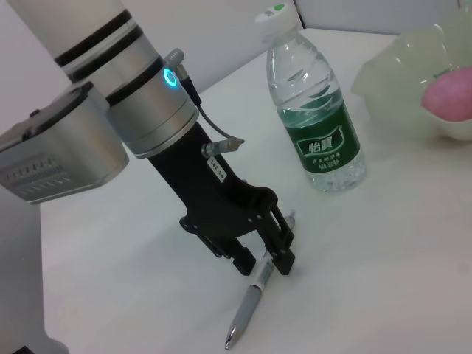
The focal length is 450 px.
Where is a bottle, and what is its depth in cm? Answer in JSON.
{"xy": [313, 110], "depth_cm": 38.7}
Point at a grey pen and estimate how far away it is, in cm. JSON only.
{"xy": [250, 305], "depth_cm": 36.1}
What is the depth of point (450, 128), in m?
0.376
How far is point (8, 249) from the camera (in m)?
0.809
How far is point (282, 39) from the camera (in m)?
0.366
